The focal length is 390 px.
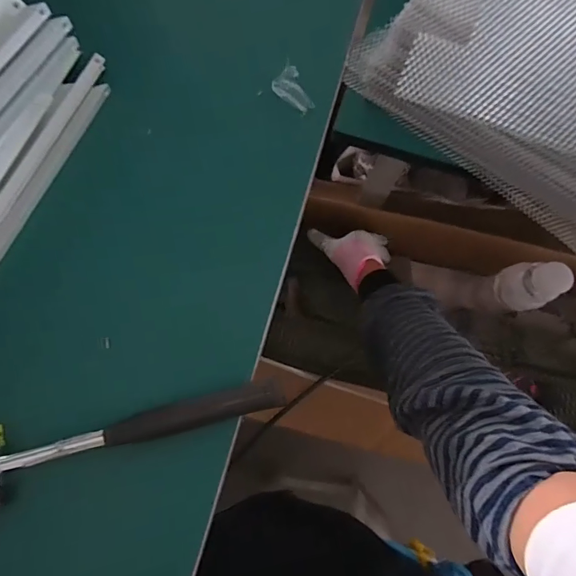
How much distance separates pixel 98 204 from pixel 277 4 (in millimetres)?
321

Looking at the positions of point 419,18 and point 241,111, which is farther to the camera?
point 241,111

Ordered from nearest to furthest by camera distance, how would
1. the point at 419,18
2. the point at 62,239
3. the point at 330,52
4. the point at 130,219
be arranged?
the point at 419,18 → the point at 62,239 → the point at 130,219 → the point at 330,52

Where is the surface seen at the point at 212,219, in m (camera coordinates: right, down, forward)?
(-0.096, -0.087, 0.497)

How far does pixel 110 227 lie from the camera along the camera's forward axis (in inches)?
16.49

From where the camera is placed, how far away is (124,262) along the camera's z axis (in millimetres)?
428

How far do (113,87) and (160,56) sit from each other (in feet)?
0.220

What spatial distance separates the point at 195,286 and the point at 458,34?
1.193 feet

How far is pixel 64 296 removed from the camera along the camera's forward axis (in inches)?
15.12

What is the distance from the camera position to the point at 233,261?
0.509 metres

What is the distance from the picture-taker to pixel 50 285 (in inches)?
14.83

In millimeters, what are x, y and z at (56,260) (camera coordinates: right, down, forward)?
(-222, -26, 378)

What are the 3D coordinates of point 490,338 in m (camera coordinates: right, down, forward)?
(0.335, 0.084, 0.650)

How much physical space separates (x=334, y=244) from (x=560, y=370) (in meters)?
0.402

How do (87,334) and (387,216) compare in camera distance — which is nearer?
(87,334)

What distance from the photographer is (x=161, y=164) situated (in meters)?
0.460

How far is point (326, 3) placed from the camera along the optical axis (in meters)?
0.470

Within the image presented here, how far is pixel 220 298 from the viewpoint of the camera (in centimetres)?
49.6

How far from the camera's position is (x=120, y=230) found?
42.7 centimetres

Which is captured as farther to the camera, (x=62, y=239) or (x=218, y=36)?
(x=218, y=36)

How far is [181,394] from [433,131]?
38.5 centimetres

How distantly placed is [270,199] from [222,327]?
0.178 m

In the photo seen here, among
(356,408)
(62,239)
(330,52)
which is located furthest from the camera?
(356,408)
